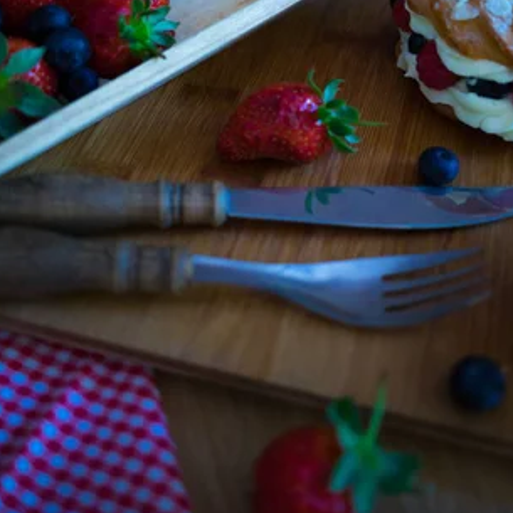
[request] What's the distance to the blueberry at 478,384 from the camera position, in cm?
[reply] Approximately 37.6 centimeters.
[request] 3 centimeters: is the blueberry at 478,384 wider than that?
[reply] No.
[request] Distance from the knife blade at 379,206 to the strawberry at 327,480, in cm?
[reply] Approximately 10.4 centimeters.
